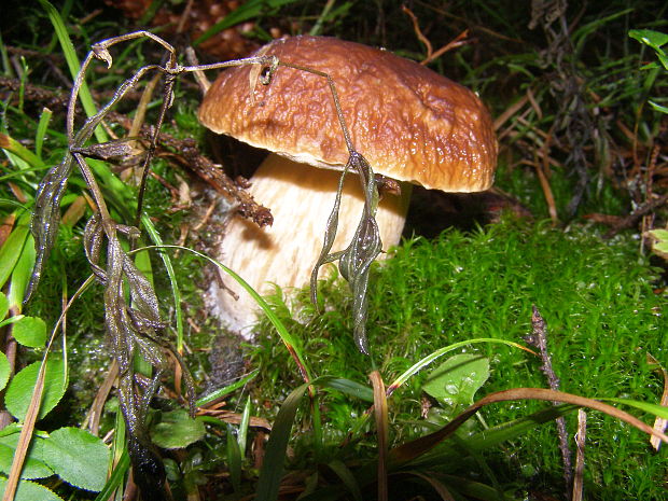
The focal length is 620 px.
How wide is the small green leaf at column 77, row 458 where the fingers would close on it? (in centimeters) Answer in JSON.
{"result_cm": 1.4}

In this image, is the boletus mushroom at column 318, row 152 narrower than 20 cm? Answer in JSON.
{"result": true}

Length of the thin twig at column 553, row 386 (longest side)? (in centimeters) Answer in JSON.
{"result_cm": 5.5}

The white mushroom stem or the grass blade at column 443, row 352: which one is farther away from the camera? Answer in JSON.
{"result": "white mushroom stem"}

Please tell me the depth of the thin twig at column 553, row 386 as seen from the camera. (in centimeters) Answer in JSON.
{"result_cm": 18.1}

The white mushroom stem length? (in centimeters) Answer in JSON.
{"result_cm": 8.6}

